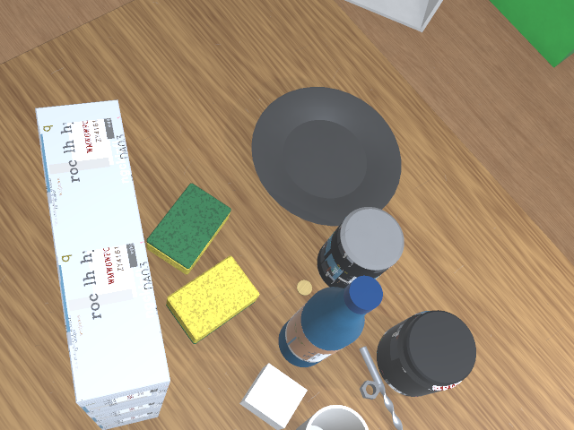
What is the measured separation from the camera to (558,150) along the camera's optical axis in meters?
2.133

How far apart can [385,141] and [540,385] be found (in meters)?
0.369

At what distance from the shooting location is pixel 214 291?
717 millimetres

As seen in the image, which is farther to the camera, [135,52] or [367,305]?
[135,52]

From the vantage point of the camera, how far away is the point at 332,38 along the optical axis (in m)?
0.926

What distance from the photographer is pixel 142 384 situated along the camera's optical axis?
0.401 metres

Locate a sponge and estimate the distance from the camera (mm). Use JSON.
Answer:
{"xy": [188, 228], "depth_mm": 742}

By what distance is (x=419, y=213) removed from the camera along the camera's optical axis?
0.850 metres

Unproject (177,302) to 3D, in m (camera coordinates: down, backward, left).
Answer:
(0.097, -0.704, 0.121)

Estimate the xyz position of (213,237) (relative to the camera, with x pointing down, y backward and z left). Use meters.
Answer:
(0.028, -0.769, 0.088)

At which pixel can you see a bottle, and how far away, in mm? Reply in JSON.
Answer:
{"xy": [328, 322], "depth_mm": 594}

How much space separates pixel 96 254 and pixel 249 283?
320 millimetres

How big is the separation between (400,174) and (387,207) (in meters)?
0.048

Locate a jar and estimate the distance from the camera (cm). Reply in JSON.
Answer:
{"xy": [426, 353], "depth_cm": 68.0}

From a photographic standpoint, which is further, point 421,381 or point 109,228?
point 421,381

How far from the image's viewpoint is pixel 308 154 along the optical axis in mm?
842

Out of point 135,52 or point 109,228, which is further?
point 135,52

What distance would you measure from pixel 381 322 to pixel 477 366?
132 millimetres

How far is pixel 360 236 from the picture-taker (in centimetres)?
69.6

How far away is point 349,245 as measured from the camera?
68.9 centimetres
